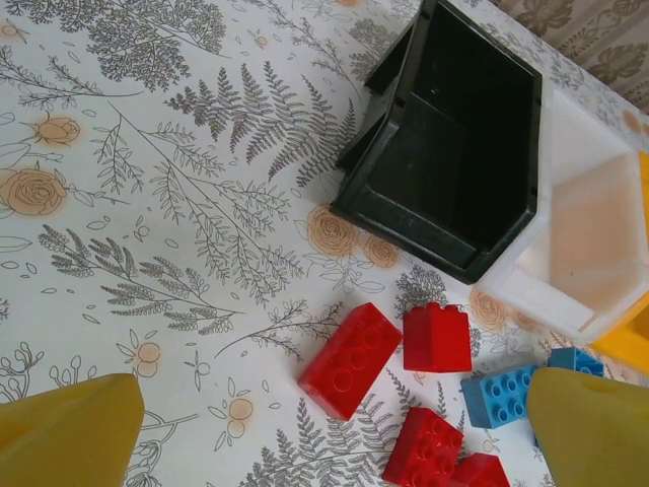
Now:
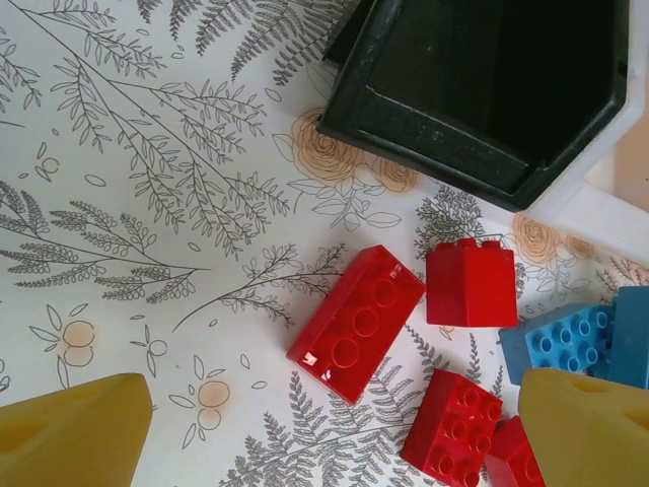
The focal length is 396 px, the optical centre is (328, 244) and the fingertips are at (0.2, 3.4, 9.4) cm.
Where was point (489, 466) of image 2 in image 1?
out of view
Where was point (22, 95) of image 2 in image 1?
[131, 184]
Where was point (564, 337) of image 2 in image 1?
[510, 386]
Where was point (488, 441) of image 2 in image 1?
[451, 465]
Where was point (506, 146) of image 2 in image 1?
[460, 235]
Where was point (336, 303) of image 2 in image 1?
[335, 346]
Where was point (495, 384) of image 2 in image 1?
[458, 425]
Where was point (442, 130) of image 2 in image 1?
[415, 219]
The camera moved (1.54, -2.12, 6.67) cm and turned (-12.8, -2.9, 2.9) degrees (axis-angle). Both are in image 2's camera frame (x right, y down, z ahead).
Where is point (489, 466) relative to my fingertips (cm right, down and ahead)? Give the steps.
Match in image 1: out of view, so can't triangulate
Depth ≈ 20.5 cm
Right of the camera ≈ 8.5 cm
Down from the camera ≈ 11.6 cm
From the fingertips = (right, down, depth) - fingertips = (8.5, 11.6, 20.5) - (0.2, 3.4, 9.4) = (8.3, 8.2, 11.1) cm
Between the fingers? no
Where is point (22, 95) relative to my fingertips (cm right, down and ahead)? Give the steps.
Match in image 1: (131, 184)
Lens distortion: small
With the camera's turn undone = (131, 184) rotated by (12.8, 2.9, -2.9) degrees = (140, 102)
Shift in x = 140 - 22 = 118 px
Pixels from centre = 140 - 328 = -188 px
Depth = (focal length · move right - pixels from centre · move ahead) / shift = (396 · 1.54 - (-188) · 6.67) / 118 = (609.84 - (-1253.96)) / 118 = 1863.8 / 118 = 15.8 cm
Right of the camera = (x - centre x) · depth / focal length = (22 - 328) · 15.8 / 396 = -12.2 cm
Down from the camera = (y - centre y) · depth / focal length = (95 - 244) · 15.8 / 396 = -5.9 cm
From the fingertips = (right, down, depth) - fingertips = (-12.2, -5.9, 15.8) - (0.2, 3.4, 9.4) = (-12.4, -9.3, 6.4) cm
Between the fingers? no
